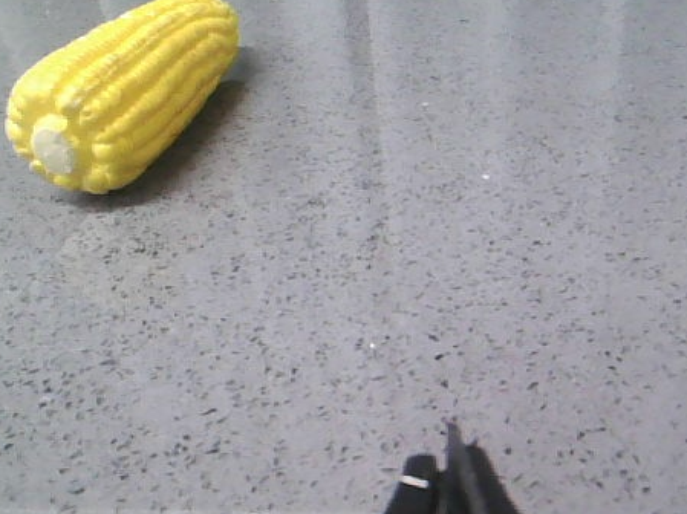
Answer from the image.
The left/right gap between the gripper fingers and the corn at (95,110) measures 12.4 cm left.
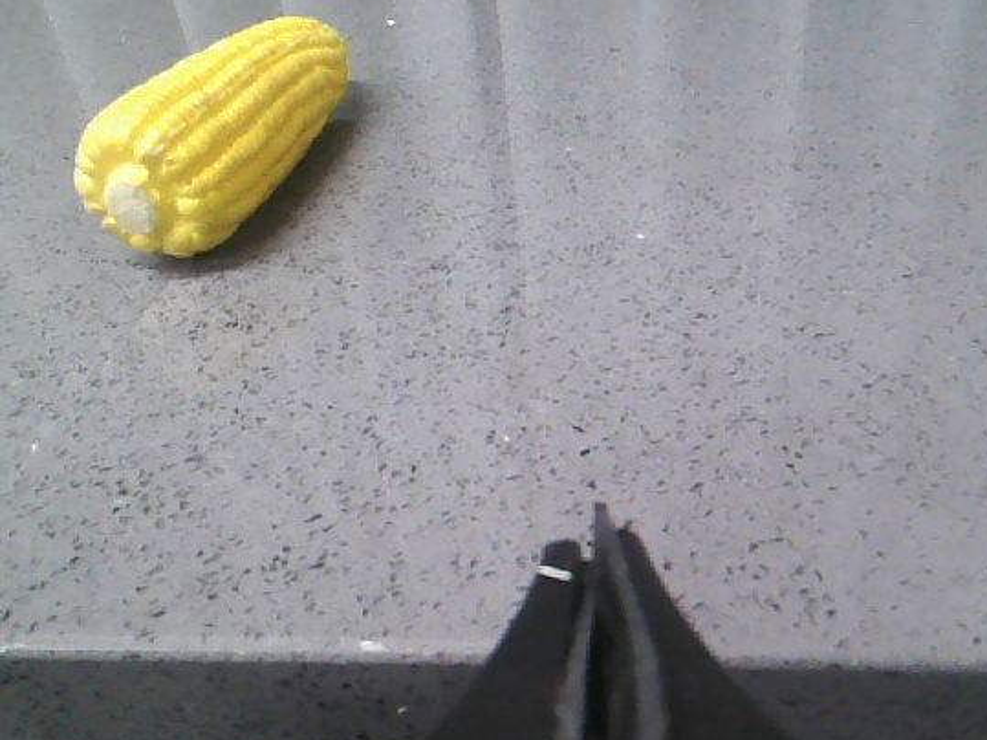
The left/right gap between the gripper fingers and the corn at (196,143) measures 12.1 cm left.
